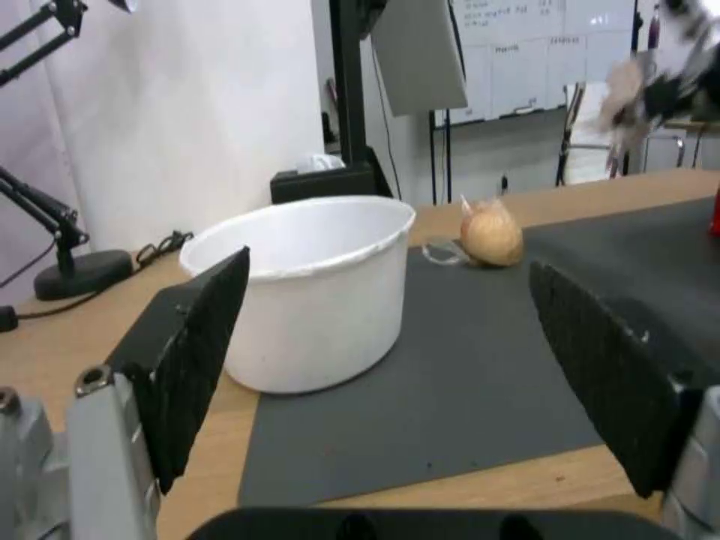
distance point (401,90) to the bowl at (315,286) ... 1884 millimetres
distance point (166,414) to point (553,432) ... 251 millimetres
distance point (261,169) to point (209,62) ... 189 millimetres
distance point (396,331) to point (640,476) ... 270 millimetres
